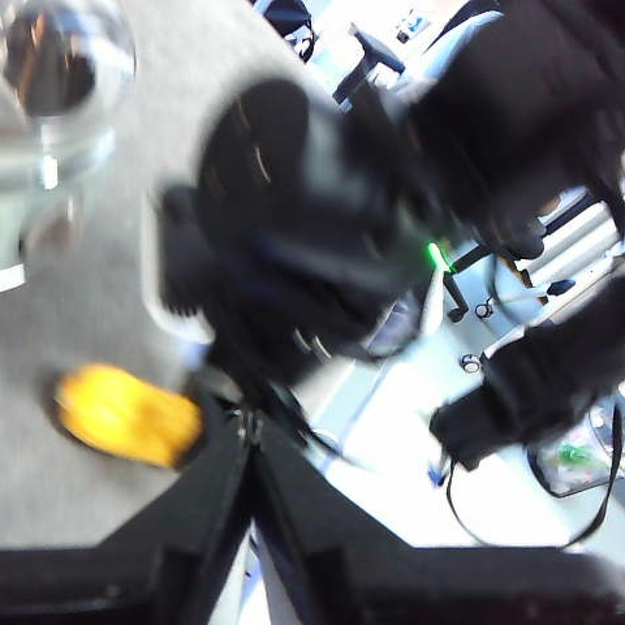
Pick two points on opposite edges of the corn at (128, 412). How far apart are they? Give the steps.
True span ≈ 4.4 cm
Endpoints: (112, 455), (142, 380)
Span in pixels = √((142 − 112)² + (455 − 380)²) = 81 px
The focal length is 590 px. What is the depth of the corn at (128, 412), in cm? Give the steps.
Depth = focal length × true span ÷ span in pixels = 590 × 4.4 ÷ 81 = 32.0 cm
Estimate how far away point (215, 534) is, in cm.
8.3
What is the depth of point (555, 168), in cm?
21.0
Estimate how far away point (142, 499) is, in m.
0.340
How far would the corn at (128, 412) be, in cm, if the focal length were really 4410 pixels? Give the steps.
Depth = focal length × true span ÷ span in pixels = 4410 × 4.4 ÷ 81 = 239.6 cm
